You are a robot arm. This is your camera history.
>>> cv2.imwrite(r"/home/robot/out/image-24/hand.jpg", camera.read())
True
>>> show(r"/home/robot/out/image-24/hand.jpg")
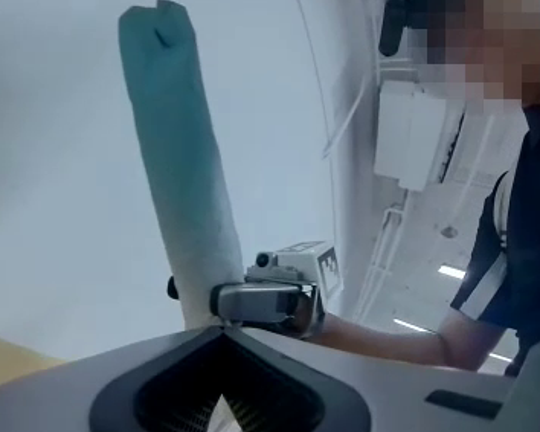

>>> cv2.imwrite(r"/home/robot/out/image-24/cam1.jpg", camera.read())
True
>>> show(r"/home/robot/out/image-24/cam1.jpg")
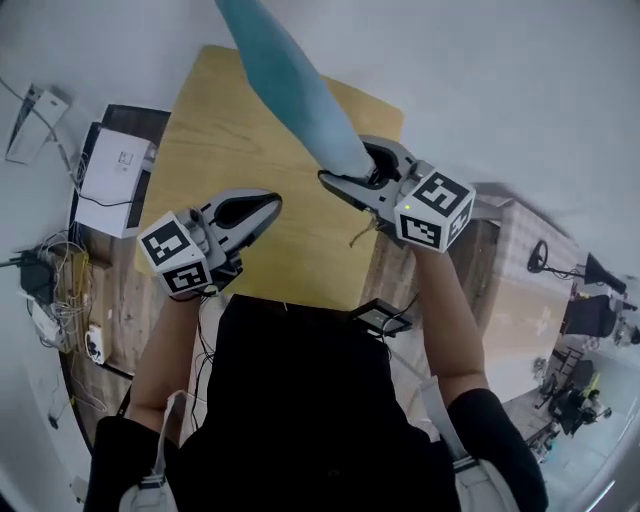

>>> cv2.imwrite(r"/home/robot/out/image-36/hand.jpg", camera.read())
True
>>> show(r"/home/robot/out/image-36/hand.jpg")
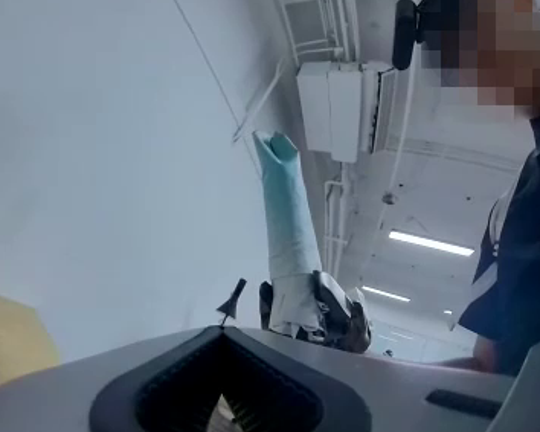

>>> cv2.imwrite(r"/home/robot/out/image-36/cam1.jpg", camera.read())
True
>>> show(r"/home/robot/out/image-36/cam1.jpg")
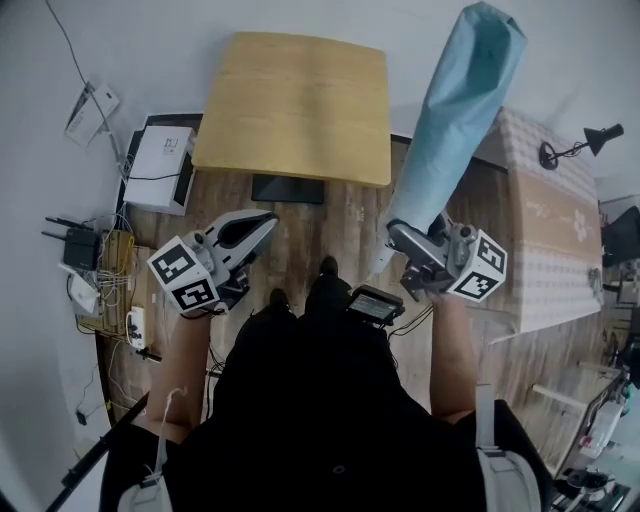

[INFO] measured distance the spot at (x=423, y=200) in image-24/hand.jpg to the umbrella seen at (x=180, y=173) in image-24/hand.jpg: 3833 mm.
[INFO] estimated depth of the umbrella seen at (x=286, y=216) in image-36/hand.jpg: 308 mm.
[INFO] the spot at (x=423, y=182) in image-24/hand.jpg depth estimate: 2058 mm.
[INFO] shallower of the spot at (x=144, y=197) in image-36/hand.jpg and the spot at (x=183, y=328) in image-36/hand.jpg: The spot at (x=144, y=197) in image-36/hand.jpg.
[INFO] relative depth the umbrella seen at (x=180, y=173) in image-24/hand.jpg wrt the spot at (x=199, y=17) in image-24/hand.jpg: -258 mm.
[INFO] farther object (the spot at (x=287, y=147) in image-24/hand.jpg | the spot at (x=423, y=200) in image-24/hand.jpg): The spot at (x=423, y=200) in image-24/hand.jpg.
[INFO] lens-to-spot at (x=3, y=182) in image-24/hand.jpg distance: 198 mm.
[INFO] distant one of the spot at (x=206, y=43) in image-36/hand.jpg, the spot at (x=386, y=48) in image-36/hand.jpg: The spot at (x=386, y=48) in image-36/hand.jpg.
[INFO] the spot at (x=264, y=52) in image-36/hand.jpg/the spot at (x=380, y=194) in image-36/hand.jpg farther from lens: The spot at (x=380, y=194) in image-36/hand.jpg.
